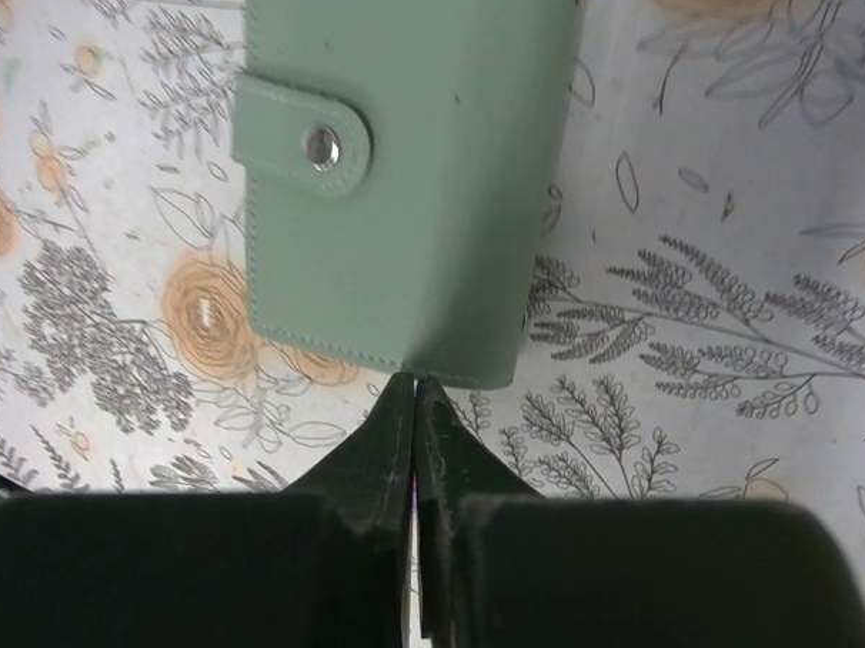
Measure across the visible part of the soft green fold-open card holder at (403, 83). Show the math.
Physical span ≈ 7.7 cm
Edge pixels: (233, 146), (550, 177)
Span in pixels = sqrt((550 - 233)^2 + (177 - 146)^2) = 319 px
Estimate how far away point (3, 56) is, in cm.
20.2
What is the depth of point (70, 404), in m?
0.234
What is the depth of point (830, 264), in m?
0.127
